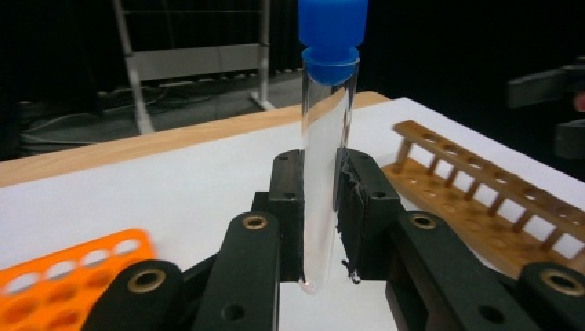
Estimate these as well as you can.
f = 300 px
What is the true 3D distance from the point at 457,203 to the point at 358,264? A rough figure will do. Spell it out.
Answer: thirty-five centimetres
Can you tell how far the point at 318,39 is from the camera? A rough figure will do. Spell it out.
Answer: six centimetres
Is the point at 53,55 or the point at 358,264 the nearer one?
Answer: the point at 358,264
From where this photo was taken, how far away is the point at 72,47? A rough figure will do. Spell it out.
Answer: one hundred thirty-two centimetres
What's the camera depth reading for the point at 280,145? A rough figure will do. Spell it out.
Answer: forty-eight centimetres
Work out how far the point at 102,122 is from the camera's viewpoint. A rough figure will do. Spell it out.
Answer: one hundred sixty-eight centimetres
